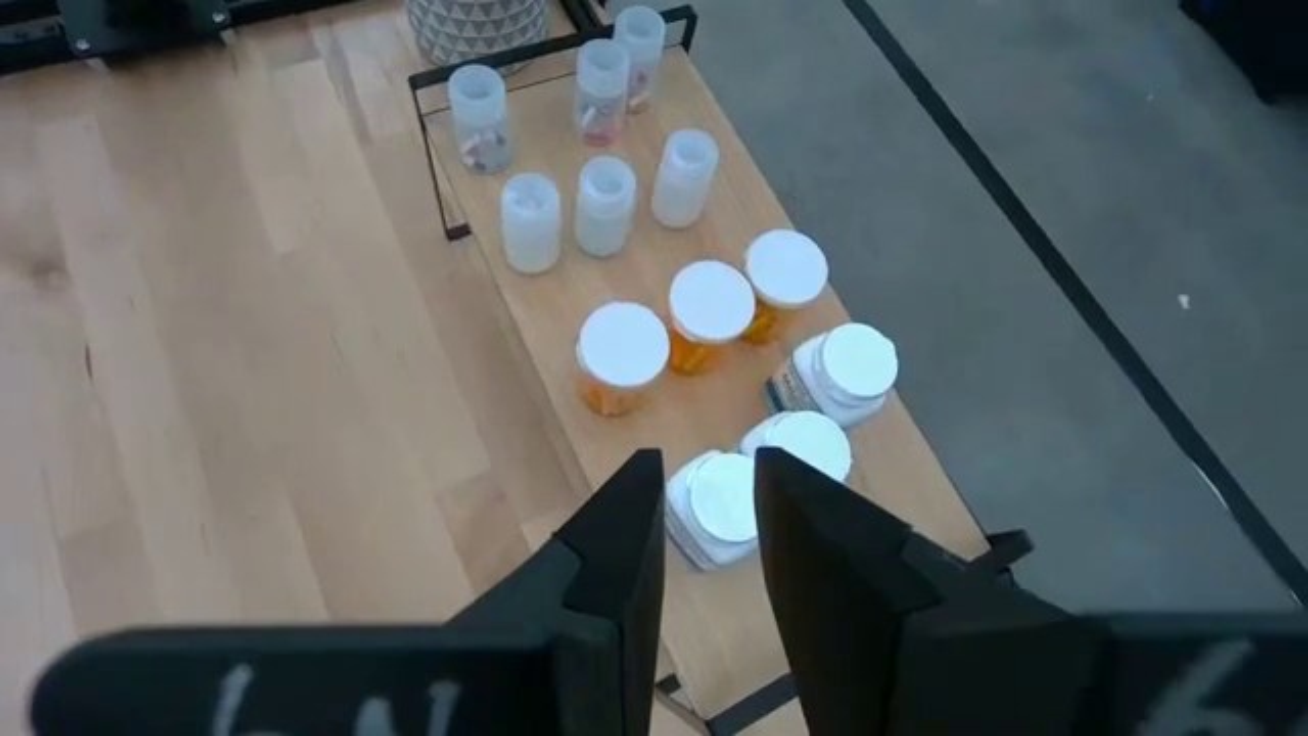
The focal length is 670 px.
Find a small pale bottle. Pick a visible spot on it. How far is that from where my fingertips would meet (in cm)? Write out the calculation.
Where the fingertips would meet: pixel (713, 485), depth ≈ 10.9 cm
Small pale bottle: pixel (605, 182), depth ≈ 38.0 cm
Ahead = object depth − fingertip depth = 38.0 − 10.9 = 27.1 cm
Right of the fingertips ≈ -3.5 cm
Down from the fingertips ≈ -12.6 cm
Distance = √(ahead² + right² + down²) = √(27.1² + (-3.5)² + (-12.6)²) = 30.1 cm
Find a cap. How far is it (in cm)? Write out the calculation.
Position in the image: (624, 346)
Edges: (577, 345), (669, 345)
Apparent size = 669 − 577 = 92 px
Physical size ≈ 4.5 cm
Distance from the camera = focal length × physical size ÷ apparent size = 670 × 4.5 ÷ 92 = 32.8 cm
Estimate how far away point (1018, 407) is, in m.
1.484
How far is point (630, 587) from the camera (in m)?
0.063
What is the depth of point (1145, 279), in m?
1.663
